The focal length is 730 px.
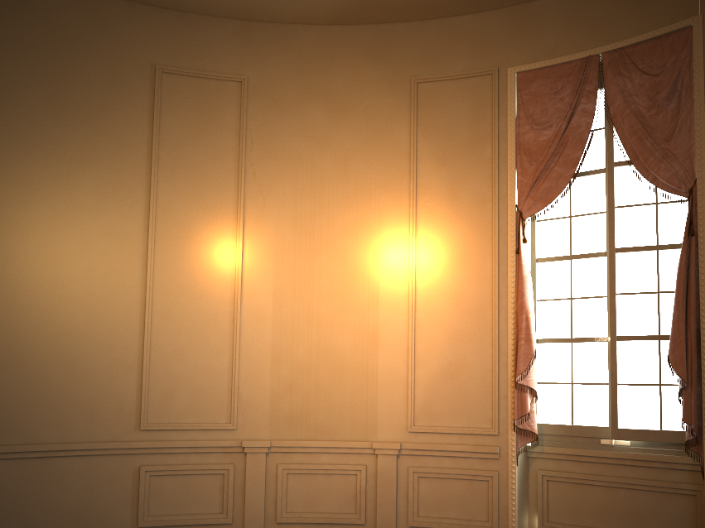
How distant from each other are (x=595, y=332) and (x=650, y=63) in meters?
1.90

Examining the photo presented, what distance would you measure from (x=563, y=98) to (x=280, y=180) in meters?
2.27

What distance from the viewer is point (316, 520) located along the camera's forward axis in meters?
5.54

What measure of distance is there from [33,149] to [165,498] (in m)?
2.72

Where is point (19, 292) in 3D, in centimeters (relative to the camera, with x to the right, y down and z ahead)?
(-233, 20, 525)

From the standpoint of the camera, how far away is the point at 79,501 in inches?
207

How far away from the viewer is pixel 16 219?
209 inches

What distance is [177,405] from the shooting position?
5593 millimetres

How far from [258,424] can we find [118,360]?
1.15 metres

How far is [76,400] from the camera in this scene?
17.5 feet

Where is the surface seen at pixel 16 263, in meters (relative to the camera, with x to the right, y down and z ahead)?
(-2.34, 0.00, 5.27)

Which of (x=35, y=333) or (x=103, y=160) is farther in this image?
(x=103, y=160)

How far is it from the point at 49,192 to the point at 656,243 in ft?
14.2

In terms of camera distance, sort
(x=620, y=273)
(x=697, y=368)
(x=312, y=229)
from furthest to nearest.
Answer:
(x=312, y=229)
(x=620, y=273)
(x=697, y=368)

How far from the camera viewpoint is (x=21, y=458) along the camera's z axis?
16.8ft

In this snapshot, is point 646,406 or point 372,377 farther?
point 372,377

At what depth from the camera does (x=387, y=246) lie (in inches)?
229

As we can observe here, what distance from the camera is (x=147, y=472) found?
17.9 feet

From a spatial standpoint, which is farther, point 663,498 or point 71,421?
point 71,421

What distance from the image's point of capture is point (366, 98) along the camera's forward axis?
6053mm

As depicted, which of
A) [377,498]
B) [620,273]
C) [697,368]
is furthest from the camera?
[377,498]

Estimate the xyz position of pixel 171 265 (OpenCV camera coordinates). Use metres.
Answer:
(-1.39, 0.01, 5.74)

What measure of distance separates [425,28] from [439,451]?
11.0 ft
